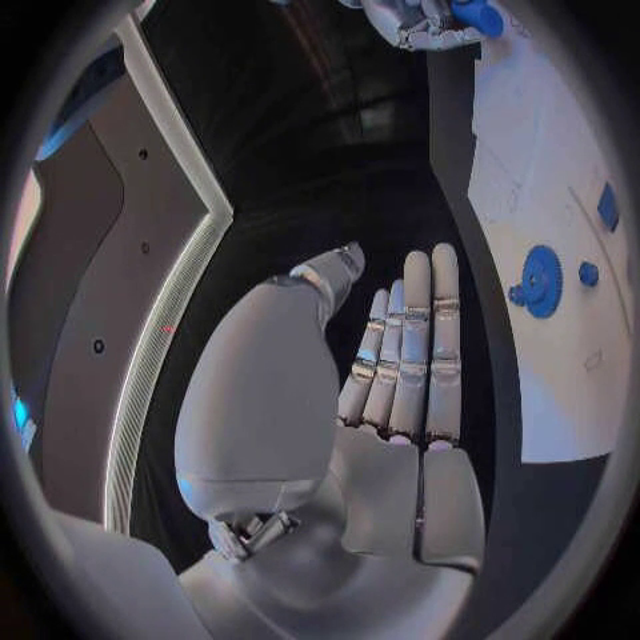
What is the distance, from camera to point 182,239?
1234mm

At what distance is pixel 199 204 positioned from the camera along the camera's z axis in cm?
132.8

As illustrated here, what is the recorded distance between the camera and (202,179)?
1319 mm

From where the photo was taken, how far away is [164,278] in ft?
3.729

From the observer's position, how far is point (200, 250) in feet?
4.228

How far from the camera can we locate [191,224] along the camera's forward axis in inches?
50.50

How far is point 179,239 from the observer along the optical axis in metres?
1.219

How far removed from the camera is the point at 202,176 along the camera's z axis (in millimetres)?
1321
